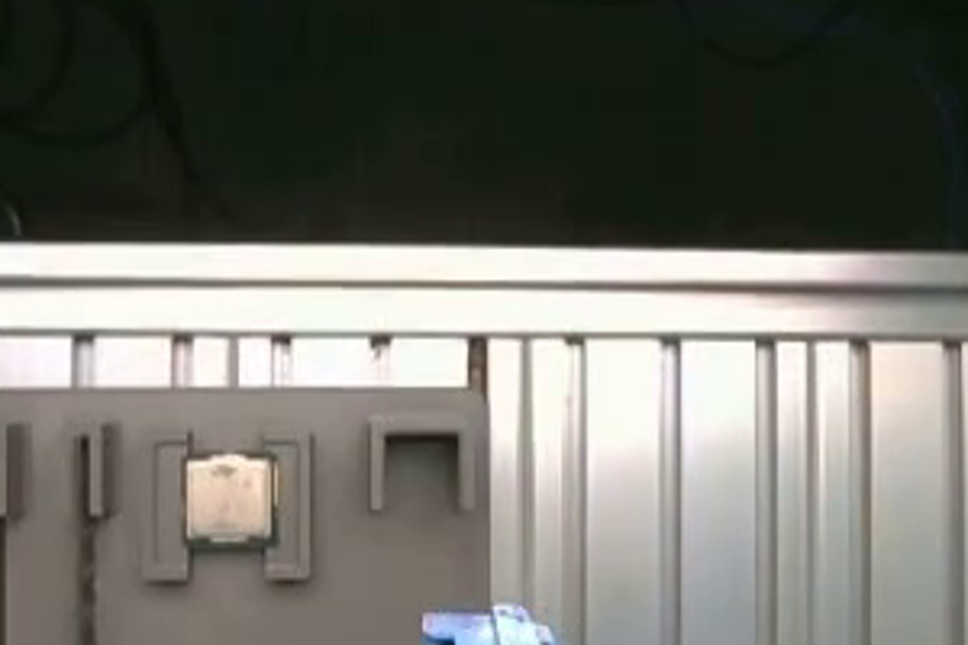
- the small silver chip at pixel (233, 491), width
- Looks like 1.4 in.
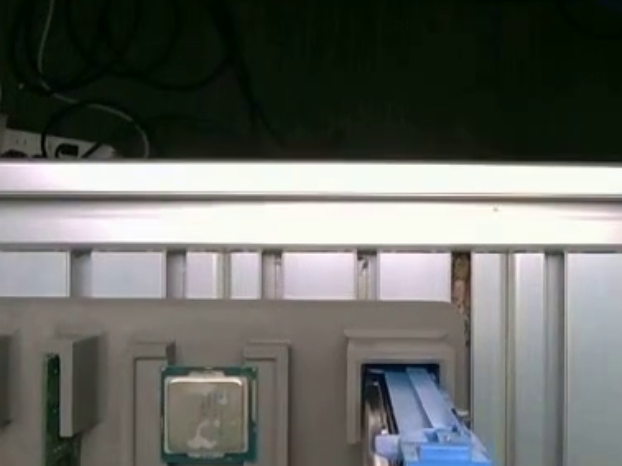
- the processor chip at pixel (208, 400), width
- Looks like 1.4 in.
